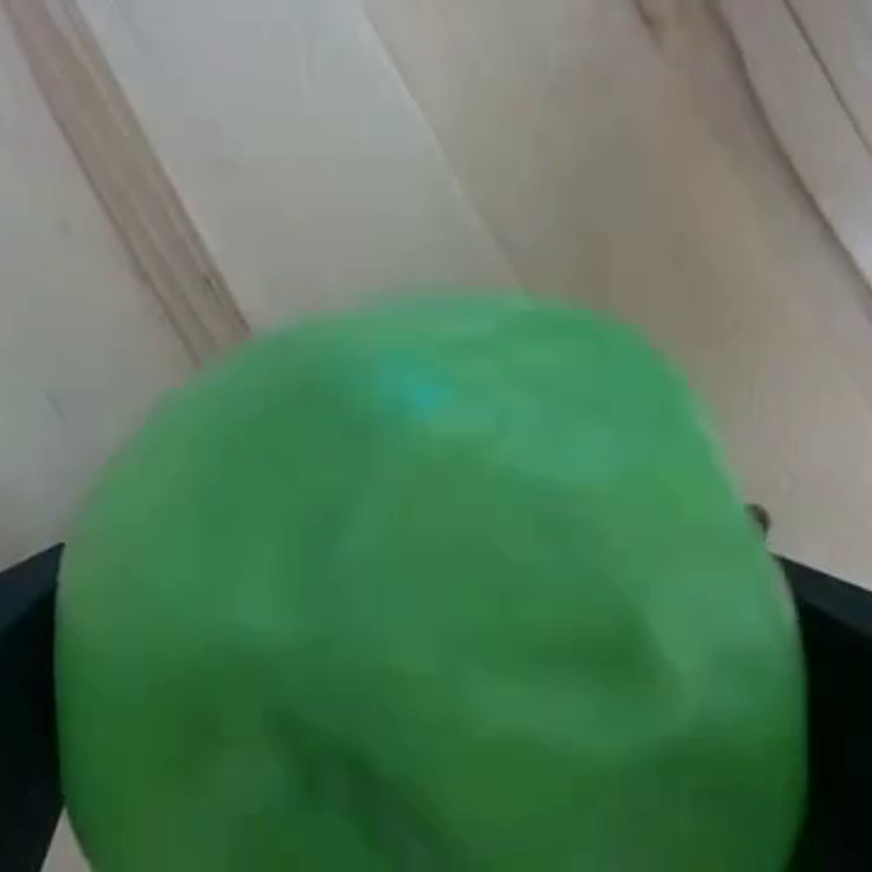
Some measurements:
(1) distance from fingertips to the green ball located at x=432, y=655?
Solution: 43 millimeters
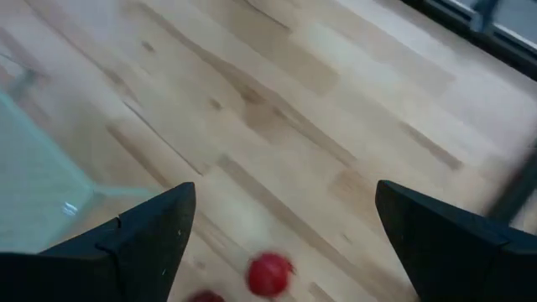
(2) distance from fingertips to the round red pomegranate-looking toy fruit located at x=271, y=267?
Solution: 203 millimeters
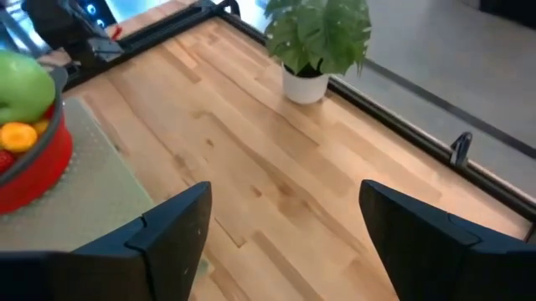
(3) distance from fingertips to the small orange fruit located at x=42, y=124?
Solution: 317 millimeters
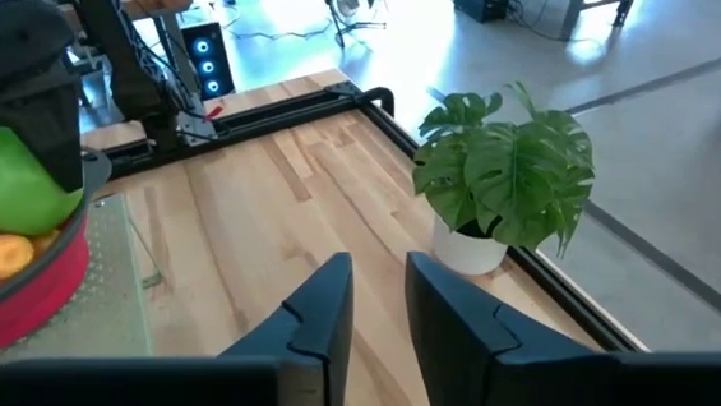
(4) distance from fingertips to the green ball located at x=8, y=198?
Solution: 290 millimeters
